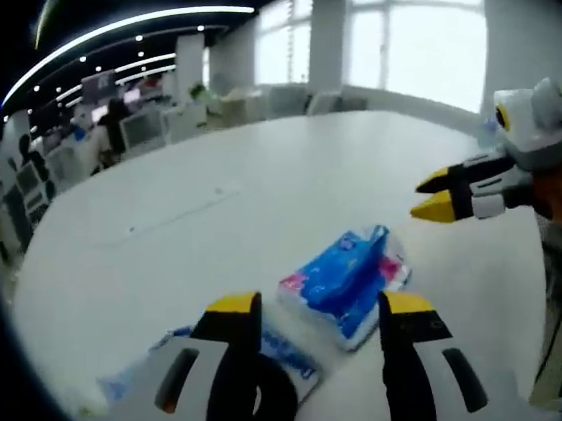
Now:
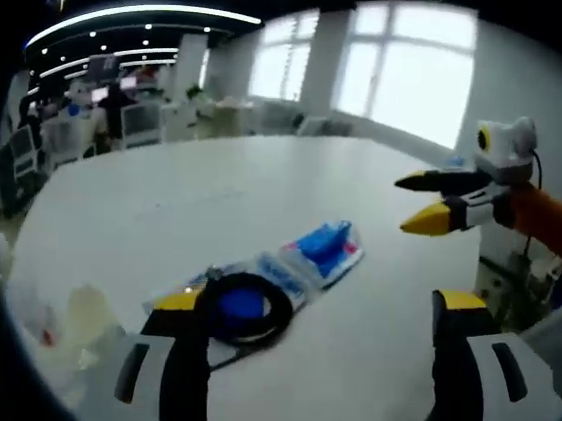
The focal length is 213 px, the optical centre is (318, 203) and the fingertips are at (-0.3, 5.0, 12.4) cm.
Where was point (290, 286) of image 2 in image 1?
[294, 362]
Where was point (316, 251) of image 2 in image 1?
[334, 292]
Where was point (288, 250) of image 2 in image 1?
[291, 292]
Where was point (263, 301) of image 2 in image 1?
[256, 393]
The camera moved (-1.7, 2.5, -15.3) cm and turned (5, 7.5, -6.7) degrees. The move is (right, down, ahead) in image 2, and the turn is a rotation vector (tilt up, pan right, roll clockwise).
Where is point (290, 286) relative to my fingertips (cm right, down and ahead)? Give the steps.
In image 1: (294, 362)
Lens distortion: too large to triangulate
Depth by eye ≈ 27.7 cm
Right of the camera ≈ -3.8 cm
Down from the camera ≈ 11.5 cm
From the fingertips = (right, down, depth) - fingertips = (-3.8, 11.5, 27.7) - (-0.3, 5.0, 12.4) = (-3.5, 6.5, 15.3) cm
Between the fingers? no
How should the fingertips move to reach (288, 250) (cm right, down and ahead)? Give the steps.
In image 1: (291, 292)
Lens distortion: small
Corrected for the turn = (291, 292) rotated by (-5, -7.5, 6.7) degrees = (248, 312)
Parallax in y = 312 - 250 = 62 px
Pixels from centre = 312 - 203 = 109 px
Depth = (focal length · move down - pixels from centre · move ahead) / parallax = (213 · 2.5 - 109 · (-15.3)) / 62 = (532.5 - (-1667.7)) / 62 = 2200.2 / 62 = 35.5 cm
Right of the camera ≈ -5.0 cm
Down from the camera ≈ 8.0 cm
From the fingertips = (right, down, depth) - fingertips = (-5.0, 8.0, 35.5) - (-0.3, 5.0, 12.4) = (-4.7, 3.0, 23.1) cm
Between the fingers? no
